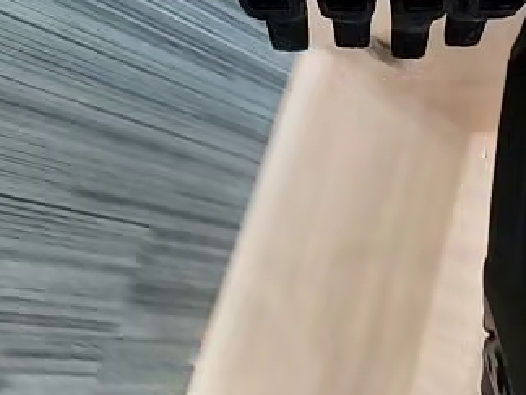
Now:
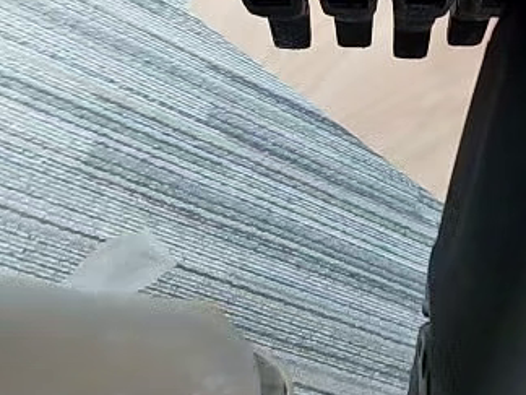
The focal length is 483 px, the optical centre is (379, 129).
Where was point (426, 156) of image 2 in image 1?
out of view
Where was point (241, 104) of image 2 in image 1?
out of view
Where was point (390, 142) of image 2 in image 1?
out of view
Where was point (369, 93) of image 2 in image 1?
out of view
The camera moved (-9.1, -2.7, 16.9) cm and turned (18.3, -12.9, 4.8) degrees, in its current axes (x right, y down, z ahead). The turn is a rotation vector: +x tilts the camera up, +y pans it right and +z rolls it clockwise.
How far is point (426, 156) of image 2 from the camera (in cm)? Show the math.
Match in image 1: out of view, so can't triangulate
Depth ~ 45.6 cm
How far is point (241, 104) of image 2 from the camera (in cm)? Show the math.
Match in image 1: out of view, so can't triangulate
Depth ~ 49.1 cm
